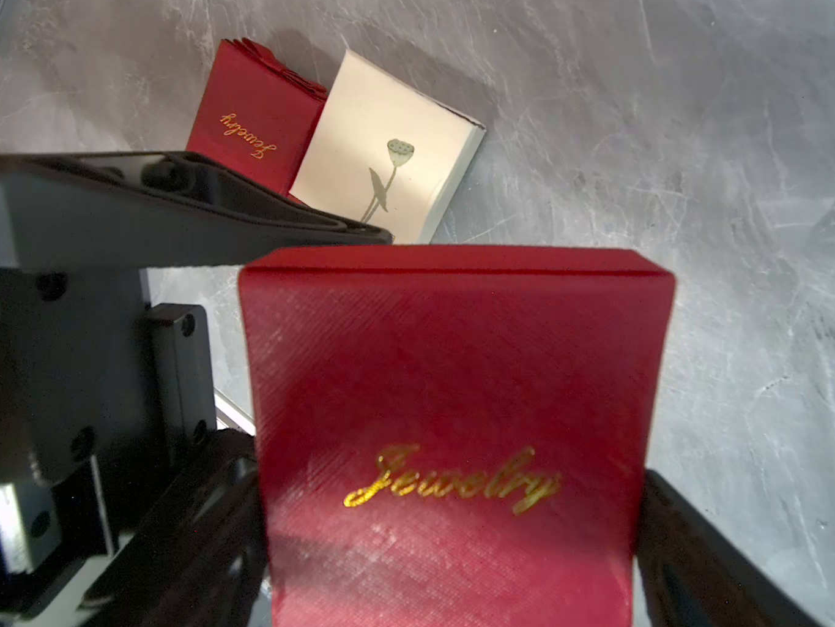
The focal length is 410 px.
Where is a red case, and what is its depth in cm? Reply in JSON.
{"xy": [468, 354], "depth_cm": 7.7}
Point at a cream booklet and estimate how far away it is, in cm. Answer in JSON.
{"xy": [391, 150], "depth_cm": 23.4}
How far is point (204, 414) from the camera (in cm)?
15.7
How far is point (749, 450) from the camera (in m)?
0.235
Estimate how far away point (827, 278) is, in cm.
21.5
